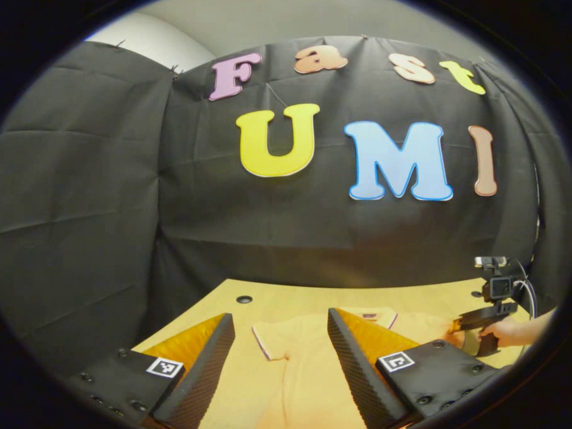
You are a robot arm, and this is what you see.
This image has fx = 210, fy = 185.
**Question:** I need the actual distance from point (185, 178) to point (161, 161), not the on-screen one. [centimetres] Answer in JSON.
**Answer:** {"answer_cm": 25.7}

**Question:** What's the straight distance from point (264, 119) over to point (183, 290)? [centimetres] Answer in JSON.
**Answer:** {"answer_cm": 108.3}

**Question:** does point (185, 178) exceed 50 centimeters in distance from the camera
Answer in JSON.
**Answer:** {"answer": true}

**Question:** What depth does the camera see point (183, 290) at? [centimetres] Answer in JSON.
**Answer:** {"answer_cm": 96.0}

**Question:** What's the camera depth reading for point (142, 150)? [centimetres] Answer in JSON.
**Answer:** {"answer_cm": 87.6}

